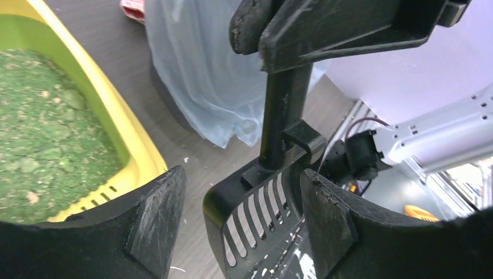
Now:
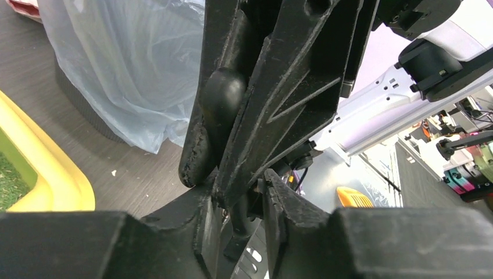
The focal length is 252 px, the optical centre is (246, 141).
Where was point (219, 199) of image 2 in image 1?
on the gripper
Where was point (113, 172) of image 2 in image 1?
[185, 159]
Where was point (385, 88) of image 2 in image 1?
[483, 104]
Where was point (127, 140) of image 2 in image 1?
[199, 132]
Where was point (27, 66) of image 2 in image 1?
[129, 61]
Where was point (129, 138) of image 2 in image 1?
[202, 131]
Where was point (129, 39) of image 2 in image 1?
[212, 46]
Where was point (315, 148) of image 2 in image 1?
[382, 160]
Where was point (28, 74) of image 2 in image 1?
[129, 68]
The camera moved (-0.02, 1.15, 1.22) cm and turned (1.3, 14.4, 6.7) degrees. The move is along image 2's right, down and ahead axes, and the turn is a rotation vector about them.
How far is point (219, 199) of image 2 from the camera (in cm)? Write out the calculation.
In image 1: it moves with the camera, so can't triangulate
Estimated depth ≈ 9.5 cm
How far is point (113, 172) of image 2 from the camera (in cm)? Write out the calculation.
In image 1: (185, 159)
Lens distortion: small
With the camera's turn undone = (185, 159) rotated by (-1.3, -14.4, -6.7) degrees = (115, 179)
Shift in y = 179 − 172 = 7 px, too small to triangulate
Estimated depth ≈ 39.5 cm
